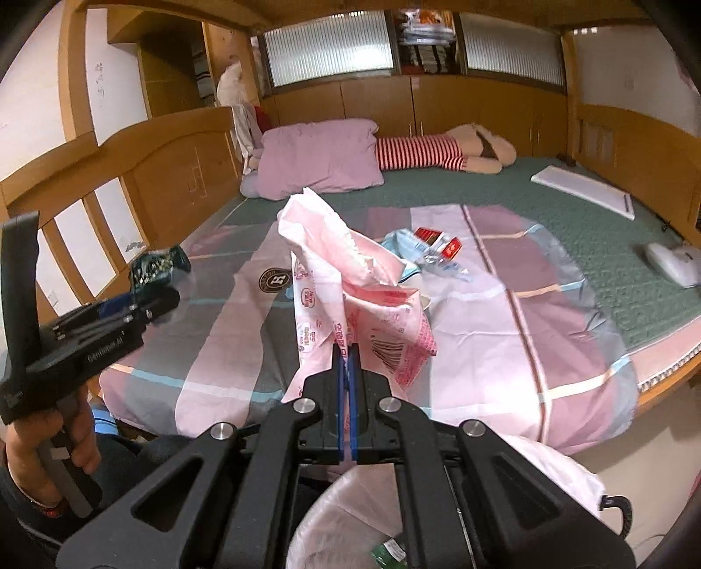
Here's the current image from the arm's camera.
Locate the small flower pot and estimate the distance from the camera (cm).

No small flower pot in view, so I can't say.

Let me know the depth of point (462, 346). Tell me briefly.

Around 34.7 centimeters.

